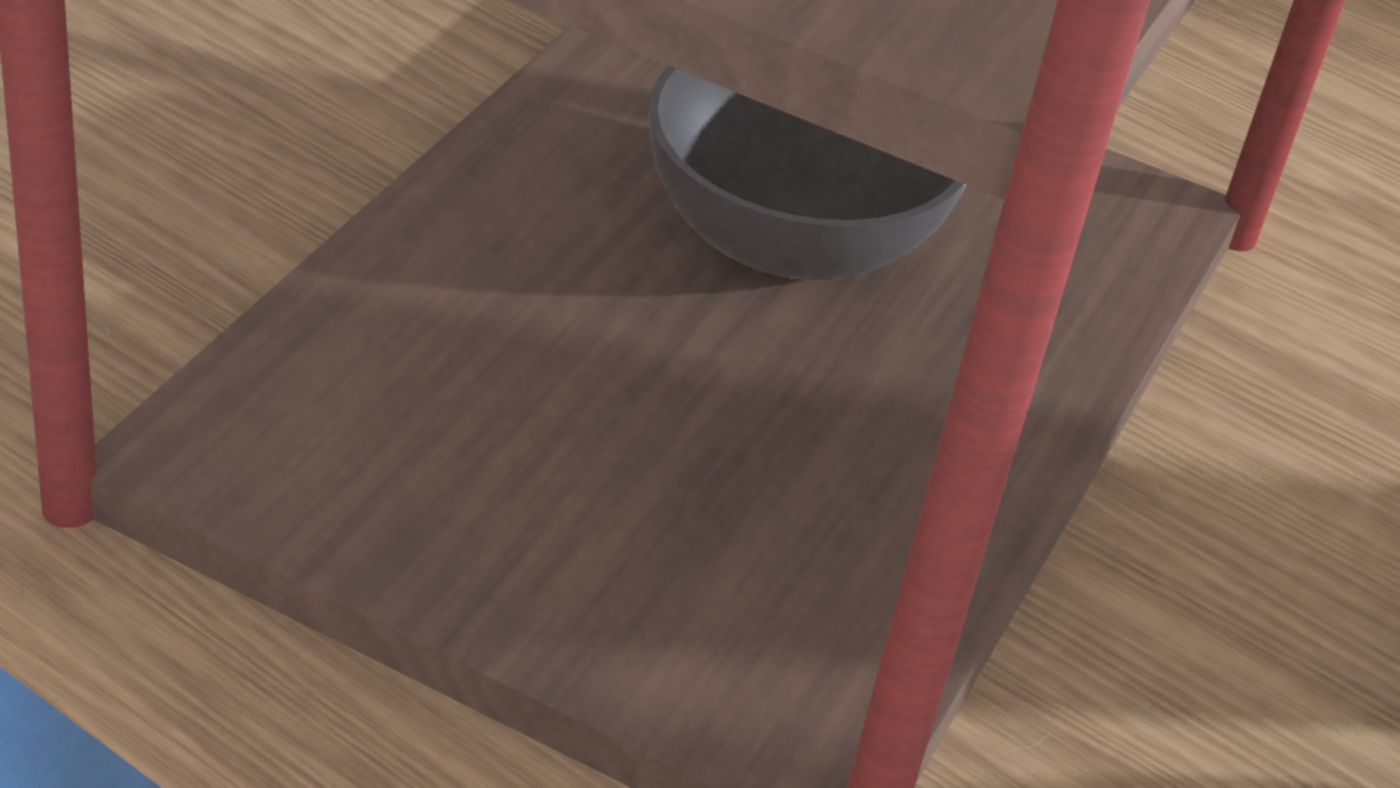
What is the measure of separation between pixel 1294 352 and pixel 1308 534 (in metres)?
0.090

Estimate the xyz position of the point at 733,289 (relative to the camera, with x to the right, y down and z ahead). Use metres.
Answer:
(0.011, -0.034, 0.748)

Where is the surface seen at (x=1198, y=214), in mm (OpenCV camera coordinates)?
(176, -63, 812)

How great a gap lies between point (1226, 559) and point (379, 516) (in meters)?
0.259

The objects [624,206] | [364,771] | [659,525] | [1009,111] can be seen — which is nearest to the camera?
[1009,111]

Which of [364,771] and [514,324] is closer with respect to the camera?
[364,771]

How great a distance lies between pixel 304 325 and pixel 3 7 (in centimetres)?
18.6

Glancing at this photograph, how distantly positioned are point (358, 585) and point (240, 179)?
20.7 cm

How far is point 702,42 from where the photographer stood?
0.462 metres

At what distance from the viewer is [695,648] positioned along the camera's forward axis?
2.067ft

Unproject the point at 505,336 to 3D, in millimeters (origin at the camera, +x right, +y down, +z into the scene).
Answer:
(-61, -18, 717)

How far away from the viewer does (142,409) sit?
0.672 m

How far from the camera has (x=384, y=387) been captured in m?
0.692

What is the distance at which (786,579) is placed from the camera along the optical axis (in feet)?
2.146

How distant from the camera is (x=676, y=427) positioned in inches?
27.38

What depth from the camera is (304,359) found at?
0.697 metres

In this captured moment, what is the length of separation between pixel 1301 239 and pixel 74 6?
0.457m

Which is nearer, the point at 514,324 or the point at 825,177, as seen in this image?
the point at 514,324

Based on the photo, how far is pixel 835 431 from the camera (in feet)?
2.307

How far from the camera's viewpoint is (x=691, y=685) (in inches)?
24.41

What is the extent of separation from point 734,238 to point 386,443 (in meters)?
0.129

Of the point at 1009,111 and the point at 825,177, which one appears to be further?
the point at 825,177

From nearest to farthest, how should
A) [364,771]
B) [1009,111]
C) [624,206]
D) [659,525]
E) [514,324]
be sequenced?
[1009,111]
[364,771]
[659,525]
[514,324]
[624,206]
